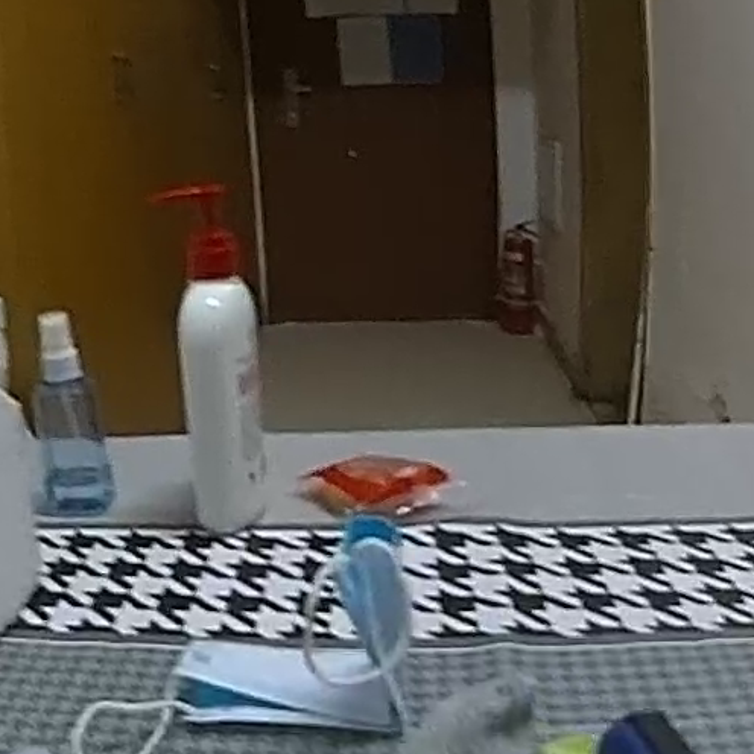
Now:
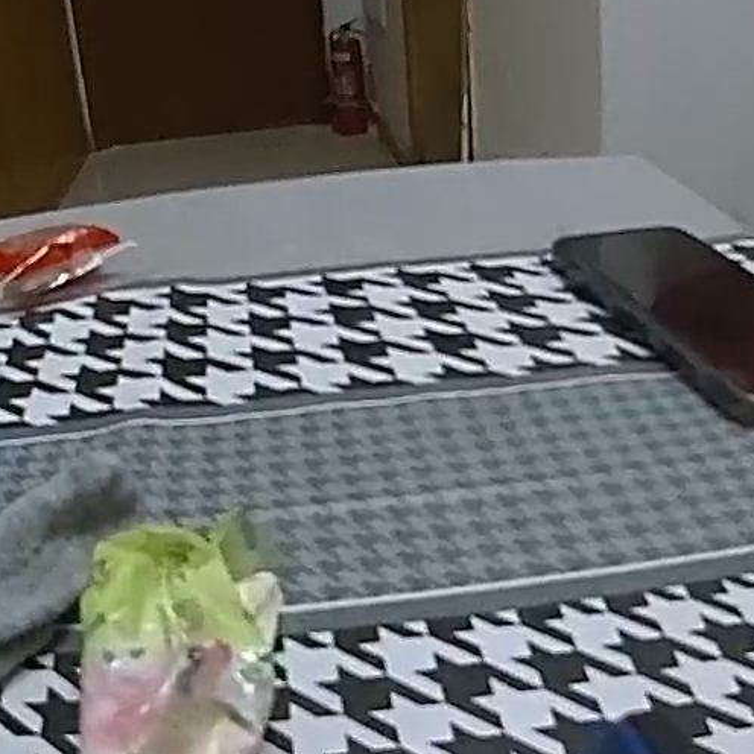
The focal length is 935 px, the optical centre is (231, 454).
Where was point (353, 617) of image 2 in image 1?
out of view
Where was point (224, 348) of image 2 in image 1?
[554, 587]
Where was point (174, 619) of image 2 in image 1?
out of view
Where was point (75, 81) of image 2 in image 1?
[256, 254]
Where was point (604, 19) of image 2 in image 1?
out of view
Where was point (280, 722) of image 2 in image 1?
out of view
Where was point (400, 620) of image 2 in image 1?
out of view
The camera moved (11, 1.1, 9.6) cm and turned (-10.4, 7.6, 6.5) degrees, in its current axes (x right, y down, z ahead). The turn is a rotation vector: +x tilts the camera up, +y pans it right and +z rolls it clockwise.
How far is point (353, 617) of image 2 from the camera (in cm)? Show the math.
Same point in image 1: out of view, so can't triangulate
Depth by eye ≈ 24.2 cm
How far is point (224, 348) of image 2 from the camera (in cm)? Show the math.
Same point in image 1: (554, 587)
Lens distortion: too large to triangulate
Depth by eye ≈ 38.4 cm
